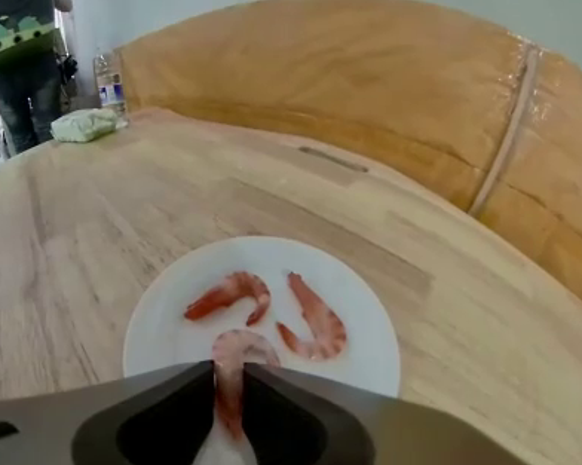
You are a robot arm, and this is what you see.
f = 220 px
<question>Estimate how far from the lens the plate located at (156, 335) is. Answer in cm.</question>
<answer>10.8 cm</answer>
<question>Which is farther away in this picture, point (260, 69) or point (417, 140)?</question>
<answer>point (260, 69)</answer>
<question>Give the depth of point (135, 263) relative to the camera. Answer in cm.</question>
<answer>14.9 cm</answer>
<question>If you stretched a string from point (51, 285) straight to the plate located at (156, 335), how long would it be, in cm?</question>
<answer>11.2 cm</answer>
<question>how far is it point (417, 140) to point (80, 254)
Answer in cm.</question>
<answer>49.0 cm</answer>
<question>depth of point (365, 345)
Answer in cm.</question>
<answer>13.0 cm</answer>
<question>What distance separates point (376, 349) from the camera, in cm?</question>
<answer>12.8 cm</answer>
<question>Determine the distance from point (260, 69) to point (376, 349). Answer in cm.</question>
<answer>54.7 cm</answer>
